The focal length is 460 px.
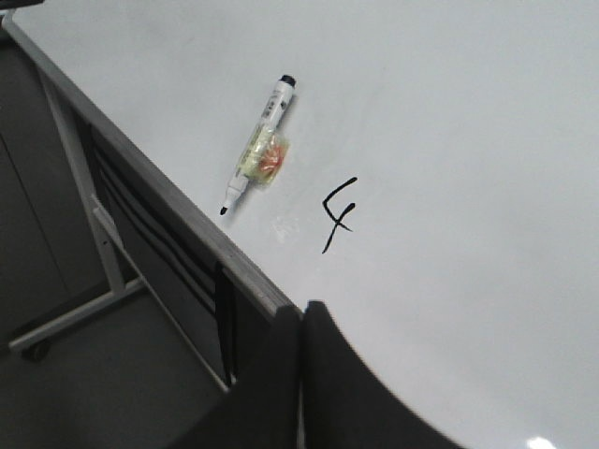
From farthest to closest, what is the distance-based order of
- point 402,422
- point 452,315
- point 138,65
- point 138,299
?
point 138,299, point 138,65, point 452,315, point 402,422

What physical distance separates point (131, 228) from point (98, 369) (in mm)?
646

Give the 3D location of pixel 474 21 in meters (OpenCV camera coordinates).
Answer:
(0.125, -0.142, 0.337)

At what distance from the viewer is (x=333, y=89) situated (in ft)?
1.274

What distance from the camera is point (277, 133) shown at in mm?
399

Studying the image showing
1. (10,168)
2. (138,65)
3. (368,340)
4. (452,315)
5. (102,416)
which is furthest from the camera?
(102,416)

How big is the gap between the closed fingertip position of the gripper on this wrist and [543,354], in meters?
0.208

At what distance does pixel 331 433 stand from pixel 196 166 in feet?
1.344

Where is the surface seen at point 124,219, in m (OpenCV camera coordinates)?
(-0.315, 0.008, 0.810)

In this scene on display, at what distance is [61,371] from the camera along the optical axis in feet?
4.087

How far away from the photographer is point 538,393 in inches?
10.34

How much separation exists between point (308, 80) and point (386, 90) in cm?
7.7

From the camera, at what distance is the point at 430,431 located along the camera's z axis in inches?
2.52

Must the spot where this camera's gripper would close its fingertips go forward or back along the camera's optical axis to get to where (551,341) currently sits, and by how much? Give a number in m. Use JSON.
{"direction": "forward", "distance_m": 0.148}

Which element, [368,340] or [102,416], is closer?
[368,340]

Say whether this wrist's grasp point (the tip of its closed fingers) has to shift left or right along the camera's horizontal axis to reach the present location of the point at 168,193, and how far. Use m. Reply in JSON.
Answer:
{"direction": "left", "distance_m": 0.135}

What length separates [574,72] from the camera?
293mm

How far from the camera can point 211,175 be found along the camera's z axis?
0.437 metres

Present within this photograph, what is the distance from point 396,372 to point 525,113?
19.0cm

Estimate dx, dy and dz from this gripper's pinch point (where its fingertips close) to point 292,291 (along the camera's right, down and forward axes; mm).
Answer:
(-9, 28, 243)

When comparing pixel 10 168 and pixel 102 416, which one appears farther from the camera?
pixel 102 416

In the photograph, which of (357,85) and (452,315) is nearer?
(452,315)

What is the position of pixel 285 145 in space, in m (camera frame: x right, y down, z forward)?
(-0.015, -0.061, 0.399)

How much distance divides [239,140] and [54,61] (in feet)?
1.244

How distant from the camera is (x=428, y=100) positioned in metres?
0.341

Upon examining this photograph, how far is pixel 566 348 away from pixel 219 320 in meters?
0.433

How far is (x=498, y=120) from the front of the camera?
311 mm
